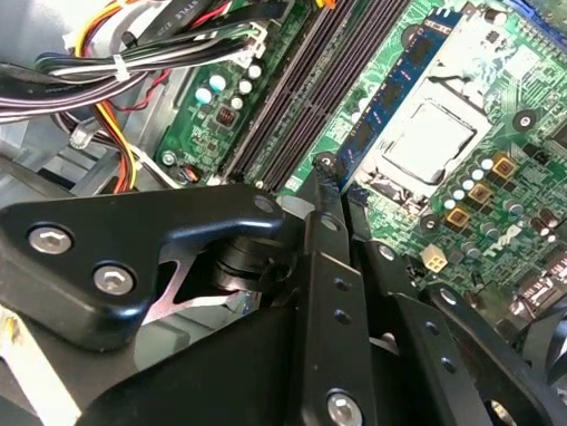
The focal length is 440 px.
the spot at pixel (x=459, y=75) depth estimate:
21 cm.
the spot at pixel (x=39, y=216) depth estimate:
8 cm.
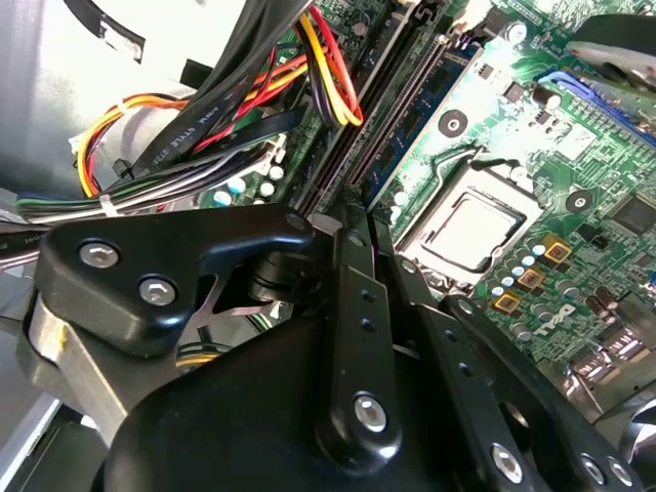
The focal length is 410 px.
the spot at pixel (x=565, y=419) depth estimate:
9 cm.
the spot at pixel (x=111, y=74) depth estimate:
18 cm.
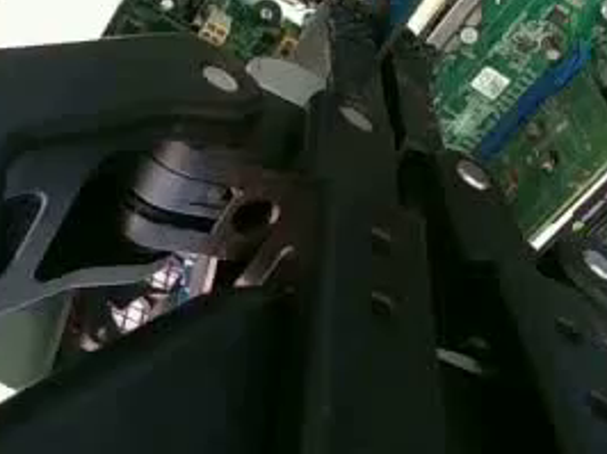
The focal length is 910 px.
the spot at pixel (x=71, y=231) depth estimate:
11 cm.
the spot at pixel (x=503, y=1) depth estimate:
35 cm.
